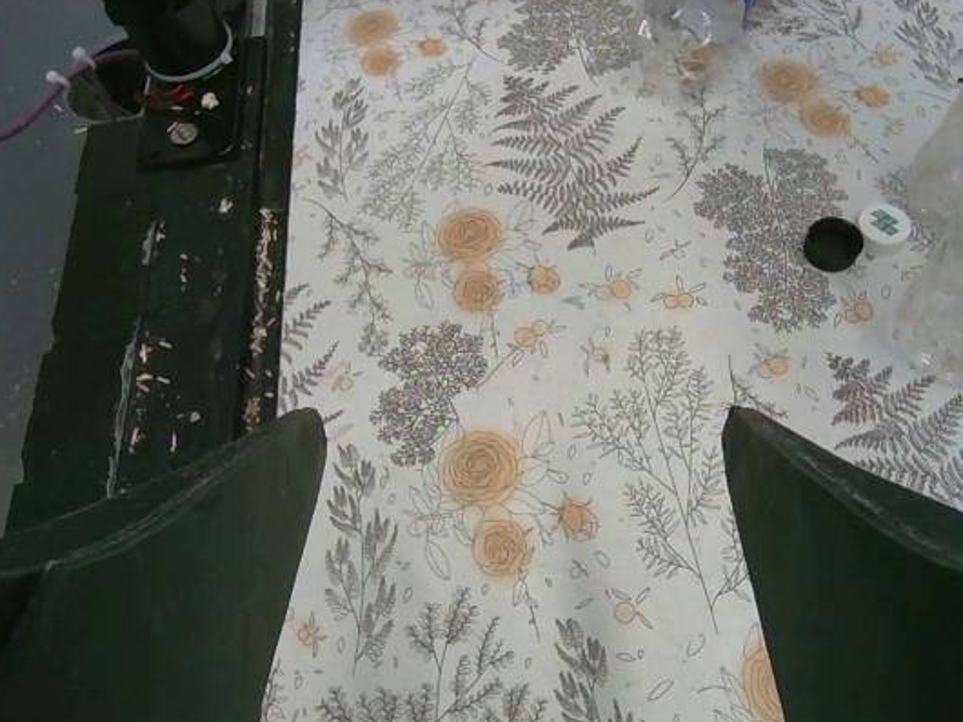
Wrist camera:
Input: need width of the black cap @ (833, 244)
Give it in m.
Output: Best guess: 0.029 meters.
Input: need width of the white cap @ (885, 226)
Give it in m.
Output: Best guess: 0.028 meters.
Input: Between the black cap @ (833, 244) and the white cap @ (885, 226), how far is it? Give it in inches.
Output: Just about 1.2 inches.
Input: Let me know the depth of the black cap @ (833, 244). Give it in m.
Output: 0.405 meters or so.
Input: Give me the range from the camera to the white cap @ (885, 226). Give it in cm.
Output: 39.8 centimeters from the camera.
